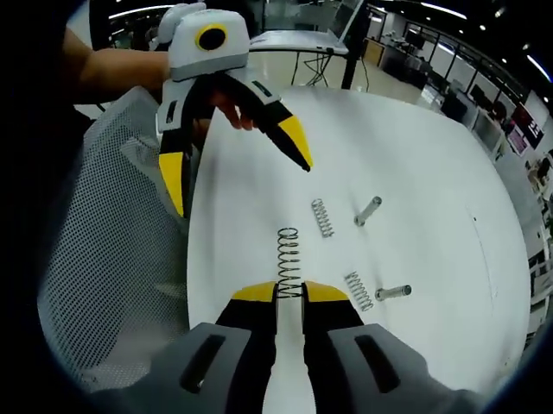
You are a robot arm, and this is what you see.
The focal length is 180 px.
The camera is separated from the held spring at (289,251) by 21.6 centimeters.
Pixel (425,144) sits 37.5 centimeters from the camera.
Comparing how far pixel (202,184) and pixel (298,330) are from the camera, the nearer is pixel (298,330).
